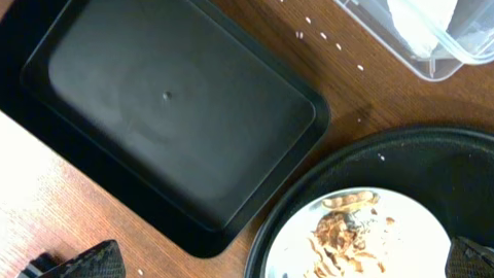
What is the lateral distance, with direction, from the gripper tips to the black tray at (x=118, y=66) (cm)? Roughly is fine. Reply in plain English.

16 cm left, approximately.

Would the hand remain short of the black tray at (x=118, y=66) following a 50 cm forward move along its axis?

no

